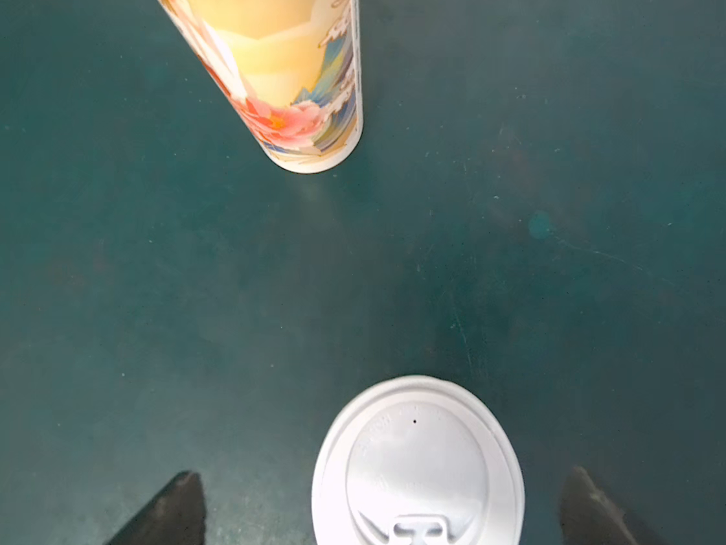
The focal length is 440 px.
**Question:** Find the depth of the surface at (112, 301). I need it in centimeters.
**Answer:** 23.0

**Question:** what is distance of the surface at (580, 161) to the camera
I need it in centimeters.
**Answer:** 24.2

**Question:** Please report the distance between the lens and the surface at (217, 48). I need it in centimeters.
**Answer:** 14.2

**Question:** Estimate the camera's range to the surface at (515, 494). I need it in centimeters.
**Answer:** 19.5

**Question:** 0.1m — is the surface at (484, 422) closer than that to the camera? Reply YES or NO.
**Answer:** NO.

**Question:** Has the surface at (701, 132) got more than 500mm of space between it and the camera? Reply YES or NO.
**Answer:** NO.

